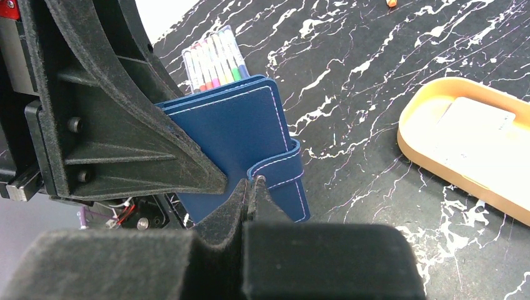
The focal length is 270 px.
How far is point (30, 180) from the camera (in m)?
0.118
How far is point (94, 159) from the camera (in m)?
0.125
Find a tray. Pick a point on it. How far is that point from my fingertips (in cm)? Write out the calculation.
Where the fingertips would meet: pixel (251, 185), depth ~ 14.9 cm
Tray: pixel (494, 180), depth ~ 28.0 cm
Ahead = object depth - fingertip depth = 28.0 - 14.9 = 13.1 cm
Right of the fingertips ~ 24.6 cm
Down from the fingertips ~ 1.2 cm
Total distance = sqrt(ahead**2 + right**2 + down**2) = sqrt(13.1**2 + 24.6**2 + 1.2**2) = 27.9 cm
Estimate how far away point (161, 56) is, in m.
0.546
